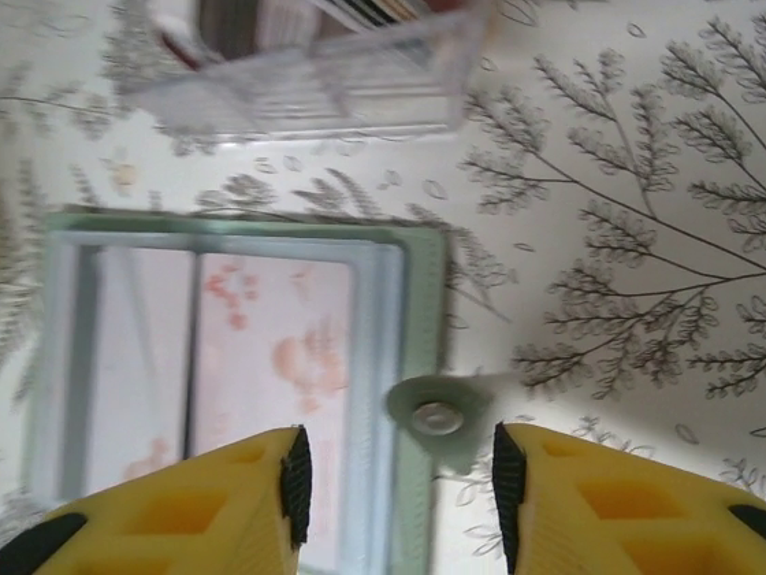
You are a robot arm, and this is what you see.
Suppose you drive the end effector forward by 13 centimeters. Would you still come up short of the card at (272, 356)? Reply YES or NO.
NO
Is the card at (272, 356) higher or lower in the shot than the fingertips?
higher
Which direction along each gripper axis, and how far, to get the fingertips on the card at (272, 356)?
3.7 centimeters left, then 2.5 centimeters down, then 6.0 centimeters forward
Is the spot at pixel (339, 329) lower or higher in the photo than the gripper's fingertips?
higher
